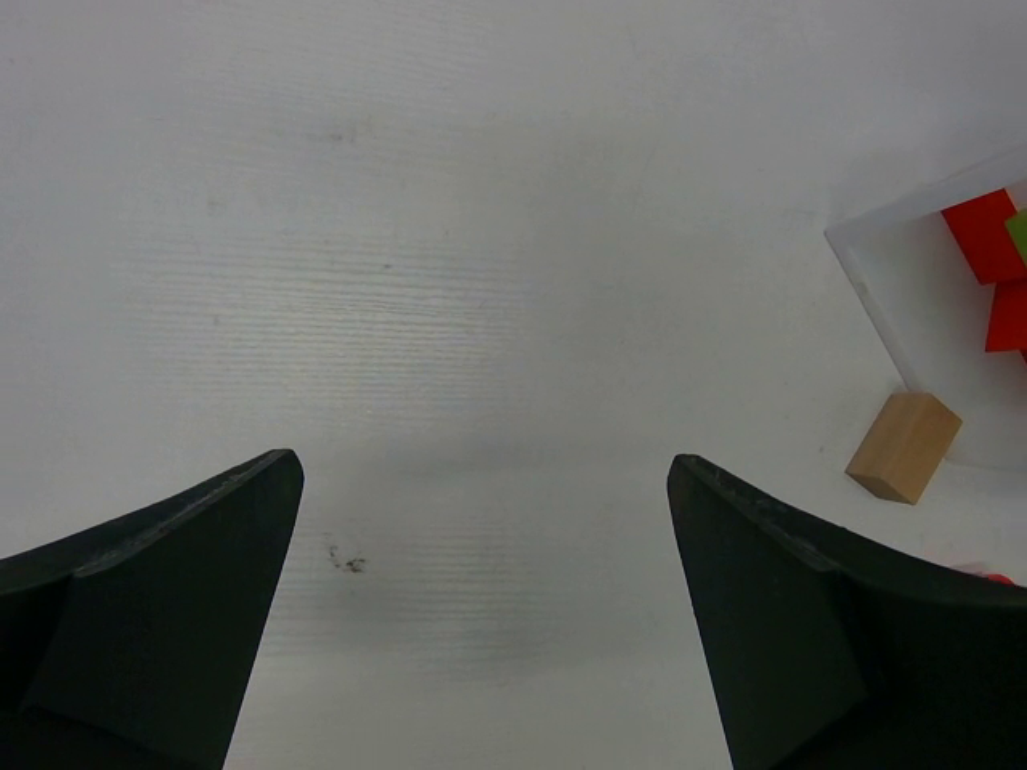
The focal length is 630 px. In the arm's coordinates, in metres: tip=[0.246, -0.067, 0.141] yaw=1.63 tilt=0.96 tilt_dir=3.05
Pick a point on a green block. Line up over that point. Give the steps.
Green block: at (1018, 238)
Where the gripper would land: (431, 449)
Error right in the picture ≈ 0.285 m
Error up in the picture ≈ 0.106 m
Picture right, in the arm's axes = (cos(yaw), sin(yaw)) = (cos(1.63), sin(1.63)) = (-0.059, 0.998)
Picture up, in the arm's axes = (-sin(yaw), cos(yaw)) = (-0.998, -0.059)
Move = error right × picture right + error up × picture up = 0.285 × (-0.059, 0.998) + 0.106 × (-0.998, -0.059) = (-0.123, 0.278) m
New position = tip + move = (0.246, -0.067) + (-0.123, 0.278) = (0.123, 0.211) m
Length of the move = √((-0.123)² + 0.278²) = 0.304 m
Lined up to begin with (within 0.02 m)? 0.304 ≥ 0.02, so no
